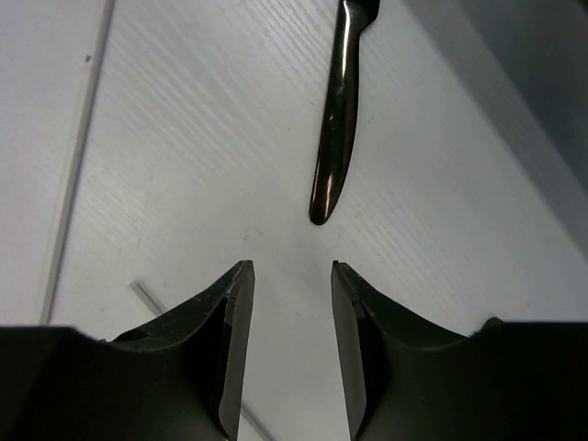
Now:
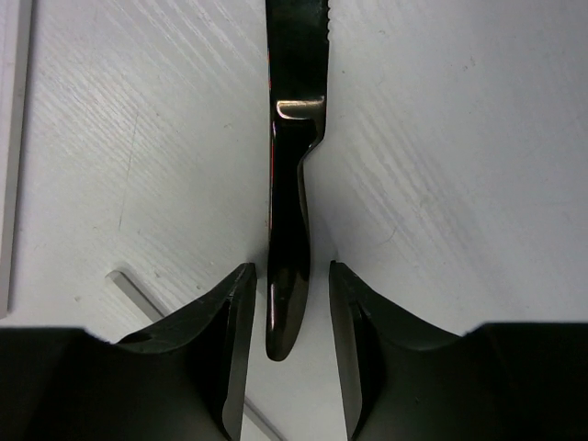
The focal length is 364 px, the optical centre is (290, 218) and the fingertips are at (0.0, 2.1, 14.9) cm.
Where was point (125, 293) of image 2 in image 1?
[139, 301]
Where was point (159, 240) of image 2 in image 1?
[167, 256]
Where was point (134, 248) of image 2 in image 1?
[148, 264]
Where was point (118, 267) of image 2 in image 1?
[136, 280]
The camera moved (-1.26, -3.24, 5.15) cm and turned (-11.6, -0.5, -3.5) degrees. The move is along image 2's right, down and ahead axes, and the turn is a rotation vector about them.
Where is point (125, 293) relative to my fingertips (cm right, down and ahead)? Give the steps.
In image 1: (139, 301)
Lens distortion: small
Without the rotation = (139, 301) rotated by (11.6, 0.5, 3.5) degrees = (144, 217)
Shift in y = 217 - 293 = -76 px
Pixels from centre = 217 - 218 = -1 px
Depth = (focal length × move down - pixels from centre × move ahead) / shift = (364 × (-3.24) - (-1) × 5.15) / (-76) = (-1179.36 - (-5.15)) / (-76) = -1174.21 / (-76) = 15.5 cm
Right of the camera = (x - centre x) × depth / focal length = (125 - 290) × 15.5 / 364 = -7.0 cm
Down from the camera = (y - centre y) × depth / focal length = (293 - 218) × 15.5 / 364 = 3.2 cm
From the fingertips = (right, down, depth) - fingertips = (-7.0, 3.2, 15.5) - (0.0, 2.1, 14.9) = (-7.0, 1.1, 0.6) cm
Between the fingers? no
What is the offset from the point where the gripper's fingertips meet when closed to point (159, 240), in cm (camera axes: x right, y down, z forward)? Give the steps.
In image 1: (167, 256)
Lens distortion: small
Without the rotation = (167, 256) rotated by (11.6, 0.5, 3.5) degrees = (171, 175)
Shift in y = 175 - 240 = -65 px
Pixels from centre = 175 - 218 = -43 px
Depth = (focal length × move down - pixels from centre × move ahead) / shift = (364 × (-3.24) - (-43) × 5.15) / (-65) = (-1179.36 - (-221.45)) / (-65) = -957.91 / (-65) = 14.7 cm
Right of the camera = (x - centre x) × depth / focal length = (159 - 290) × 14.7 / 364 = -5.3 cm
Down from the camera = (y - centre y) × depth / focal length = (240 - 218) × 14.7 / 364 = 0.9 cm
From the fingertips = (right, down, depth) - fingertips = (-5.3, 0.9, 14.7) - (0.0, 2.1, 14.9) = (-5.3, -1.2, -0.2) cm
Between the fingers? no
